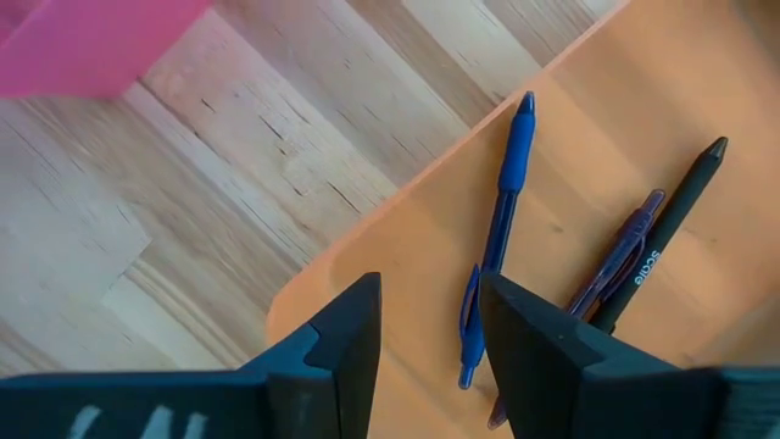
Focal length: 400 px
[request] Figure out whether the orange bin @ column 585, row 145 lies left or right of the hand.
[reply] right
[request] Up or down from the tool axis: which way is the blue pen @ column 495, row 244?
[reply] down
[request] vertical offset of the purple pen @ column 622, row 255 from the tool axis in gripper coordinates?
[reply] 28 millimeters down
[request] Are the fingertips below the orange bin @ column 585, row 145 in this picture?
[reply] yep
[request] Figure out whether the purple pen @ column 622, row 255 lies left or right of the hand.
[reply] right
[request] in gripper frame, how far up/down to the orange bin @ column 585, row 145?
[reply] 22 millimeters up
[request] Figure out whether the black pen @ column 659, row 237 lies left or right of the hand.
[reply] right
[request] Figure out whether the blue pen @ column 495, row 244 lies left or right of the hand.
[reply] right
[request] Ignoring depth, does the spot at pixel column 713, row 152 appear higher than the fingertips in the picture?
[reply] yep
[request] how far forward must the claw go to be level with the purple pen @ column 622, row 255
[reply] 79 millimeters
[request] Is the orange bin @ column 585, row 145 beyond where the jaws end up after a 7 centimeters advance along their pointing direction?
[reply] yep
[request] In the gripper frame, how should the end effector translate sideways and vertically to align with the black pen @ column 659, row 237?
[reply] 119 millimeters right, then 20 millimeters down
